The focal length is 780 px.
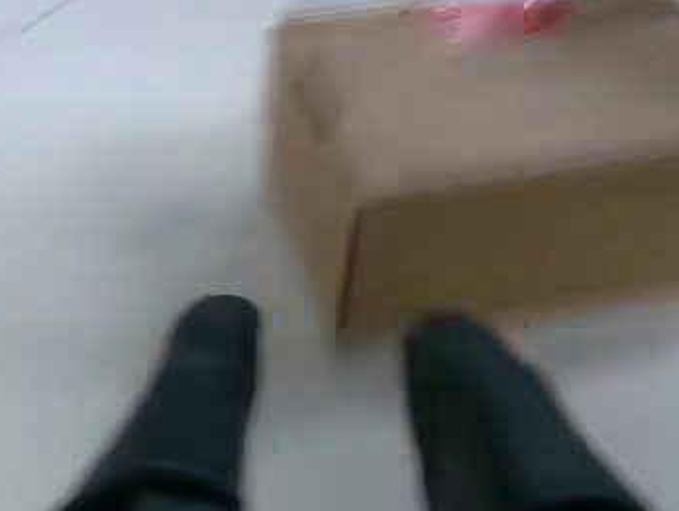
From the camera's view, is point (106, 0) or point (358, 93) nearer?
point (358, 93)

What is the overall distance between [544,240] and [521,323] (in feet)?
0.103

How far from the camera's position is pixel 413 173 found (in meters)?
0.192

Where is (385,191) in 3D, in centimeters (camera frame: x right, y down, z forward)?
(1.1, -1.5, 19.0)

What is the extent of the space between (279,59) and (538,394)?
17.9cm

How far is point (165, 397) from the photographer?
7.3 centimetres

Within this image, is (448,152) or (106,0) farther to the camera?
(106,0)

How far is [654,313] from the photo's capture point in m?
0.246

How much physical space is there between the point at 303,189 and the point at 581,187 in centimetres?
7.8

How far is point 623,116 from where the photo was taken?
0.717ft

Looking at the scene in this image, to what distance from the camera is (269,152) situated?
26.6 centimetres

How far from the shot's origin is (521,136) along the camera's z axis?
20.8cm

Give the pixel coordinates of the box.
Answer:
(570, 160)

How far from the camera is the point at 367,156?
0.647 ft

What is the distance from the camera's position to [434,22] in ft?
0.805

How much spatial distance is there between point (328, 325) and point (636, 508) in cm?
16.6

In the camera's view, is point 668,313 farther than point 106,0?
No

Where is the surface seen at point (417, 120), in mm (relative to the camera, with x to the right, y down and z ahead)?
(20, -35, 206)
